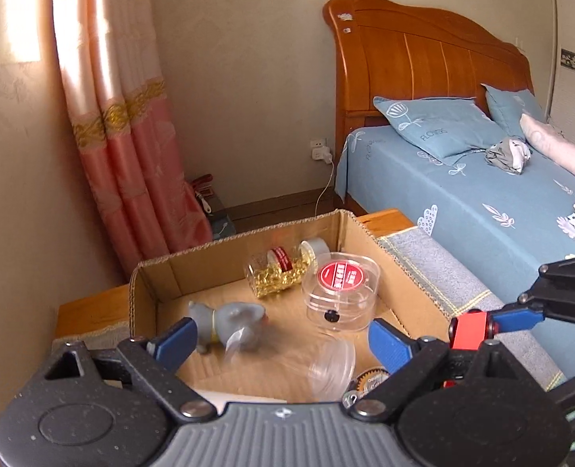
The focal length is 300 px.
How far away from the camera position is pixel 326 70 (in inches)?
46.47

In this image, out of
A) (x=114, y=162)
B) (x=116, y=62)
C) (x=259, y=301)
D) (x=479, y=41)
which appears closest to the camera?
(x=259, y=301)

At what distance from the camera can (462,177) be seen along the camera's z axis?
824 mm

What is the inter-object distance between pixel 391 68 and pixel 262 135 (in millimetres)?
663

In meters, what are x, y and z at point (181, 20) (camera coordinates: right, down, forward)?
(-0.400, -0.832, 0.867)

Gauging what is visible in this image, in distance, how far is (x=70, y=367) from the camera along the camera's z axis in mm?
71

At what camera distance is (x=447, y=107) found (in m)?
1.15

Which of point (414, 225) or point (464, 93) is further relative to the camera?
point (464, 93)

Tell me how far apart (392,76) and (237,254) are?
119.5 centimetres

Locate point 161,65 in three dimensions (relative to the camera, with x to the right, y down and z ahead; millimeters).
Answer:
(-482, -663, 942)

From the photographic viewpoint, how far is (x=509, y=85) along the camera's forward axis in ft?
4.36

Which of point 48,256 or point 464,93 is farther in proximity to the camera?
point 464,93

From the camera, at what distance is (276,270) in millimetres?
311

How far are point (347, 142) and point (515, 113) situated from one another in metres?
1.10

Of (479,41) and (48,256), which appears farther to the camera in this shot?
(479,41)

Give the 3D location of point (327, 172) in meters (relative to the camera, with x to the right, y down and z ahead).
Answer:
(0.207, -0.314, 1.486)

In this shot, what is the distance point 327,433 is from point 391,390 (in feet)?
0.08

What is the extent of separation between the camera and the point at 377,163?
1.04m

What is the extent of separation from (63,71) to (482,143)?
1415 millimetres

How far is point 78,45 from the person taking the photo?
333 mm

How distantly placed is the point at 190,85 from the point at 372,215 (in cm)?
95.6

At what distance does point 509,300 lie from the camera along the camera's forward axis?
56.7 centimetres

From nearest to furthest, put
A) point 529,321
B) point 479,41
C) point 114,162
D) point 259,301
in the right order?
point 529,321, point 259,301, point 114,162, point 479,41
